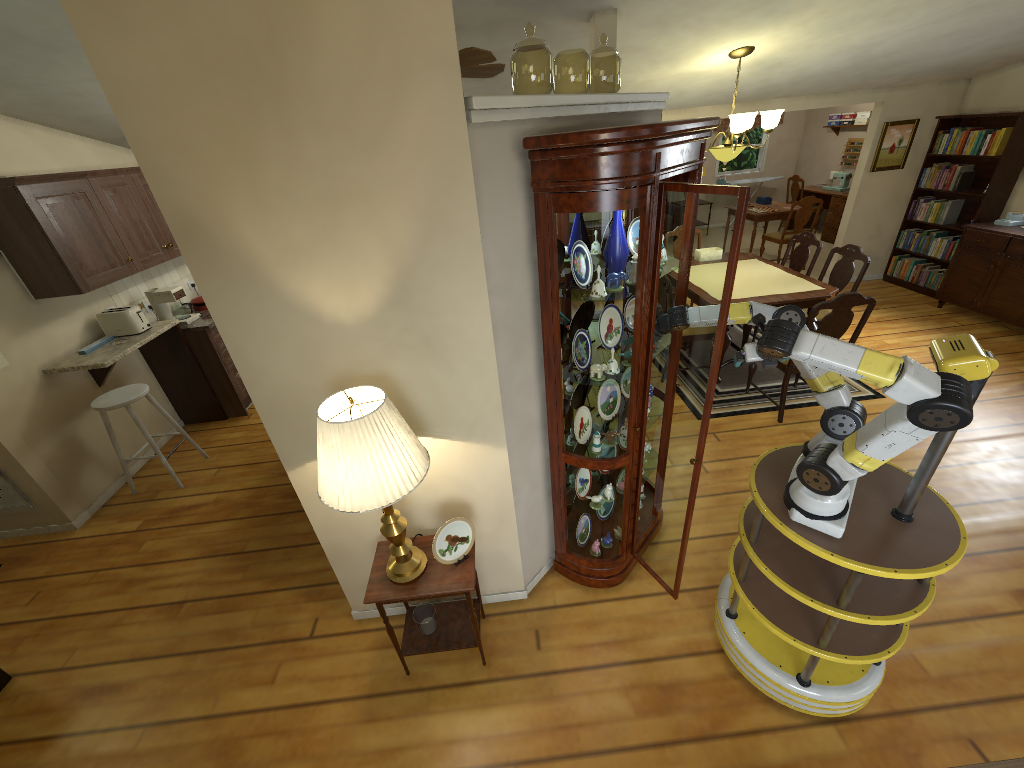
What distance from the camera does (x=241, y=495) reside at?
3033 millimetres

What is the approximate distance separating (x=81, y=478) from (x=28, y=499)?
0.266 meters

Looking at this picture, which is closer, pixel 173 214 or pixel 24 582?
pixel 173 214

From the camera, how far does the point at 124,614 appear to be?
2.295 metres

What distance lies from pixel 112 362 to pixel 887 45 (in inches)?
239.88

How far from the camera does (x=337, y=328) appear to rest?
1.376 m

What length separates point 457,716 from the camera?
68.76 inches

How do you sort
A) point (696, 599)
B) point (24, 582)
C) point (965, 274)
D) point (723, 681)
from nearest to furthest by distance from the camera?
1. point (723, 681)
2. point (696, 599)
3. point (24, 582)
4. point (965, 274)

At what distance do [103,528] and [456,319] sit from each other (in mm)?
3222

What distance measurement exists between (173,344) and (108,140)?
1704mm

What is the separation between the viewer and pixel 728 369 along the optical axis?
3.898 metres

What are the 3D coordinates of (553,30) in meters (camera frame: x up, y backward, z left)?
(2.028, -2.423, -0.238)

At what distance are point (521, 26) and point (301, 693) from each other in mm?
3526

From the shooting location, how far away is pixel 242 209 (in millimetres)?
1182

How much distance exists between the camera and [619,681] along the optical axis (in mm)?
1802

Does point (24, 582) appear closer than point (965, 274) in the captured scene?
Yes

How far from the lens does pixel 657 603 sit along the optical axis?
6.816ft

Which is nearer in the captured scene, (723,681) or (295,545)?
(723,681)

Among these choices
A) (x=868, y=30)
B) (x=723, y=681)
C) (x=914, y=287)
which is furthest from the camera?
(x=914, y=287)

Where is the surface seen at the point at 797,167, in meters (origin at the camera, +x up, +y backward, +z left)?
(4.283, -8.354, -5.648)

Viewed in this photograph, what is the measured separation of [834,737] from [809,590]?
0.712 m

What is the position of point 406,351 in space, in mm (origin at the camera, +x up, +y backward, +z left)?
(110, -1435, 358)

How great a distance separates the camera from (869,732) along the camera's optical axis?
1582 mm
